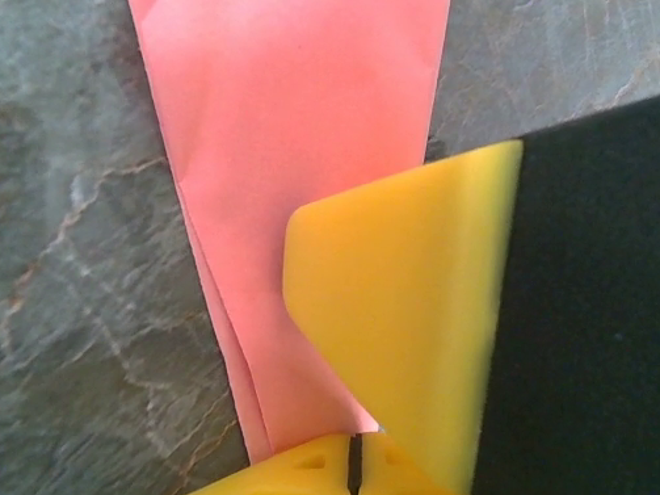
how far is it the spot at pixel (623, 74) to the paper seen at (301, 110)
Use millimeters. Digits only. 118
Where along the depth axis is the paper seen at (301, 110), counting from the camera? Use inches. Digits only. 3
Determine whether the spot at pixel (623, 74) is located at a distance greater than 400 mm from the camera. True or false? false
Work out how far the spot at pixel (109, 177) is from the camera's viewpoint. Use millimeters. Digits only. 66
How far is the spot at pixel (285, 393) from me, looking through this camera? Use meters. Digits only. 0.08
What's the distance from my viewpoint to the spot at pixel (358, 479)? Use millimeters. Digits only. 71
